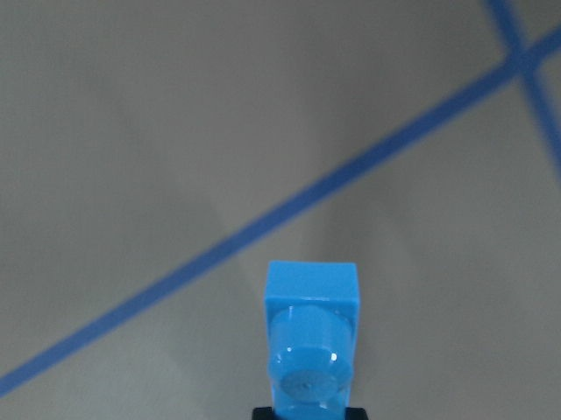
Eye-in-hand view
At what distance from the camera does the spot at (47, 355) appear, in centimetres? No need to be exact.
Approx. 24 cm
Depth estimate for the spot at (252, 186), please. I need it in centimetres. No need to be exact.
Approx. 23 cm
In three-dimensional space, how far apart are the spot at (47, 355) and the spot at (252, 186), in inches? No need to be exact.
Approx. 6 in
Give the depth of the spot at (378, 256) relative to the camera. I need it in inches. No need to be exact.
Approx. 9 in
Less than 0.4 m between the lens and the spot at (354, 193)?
Yes
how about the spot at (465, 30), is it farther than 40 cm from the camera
No
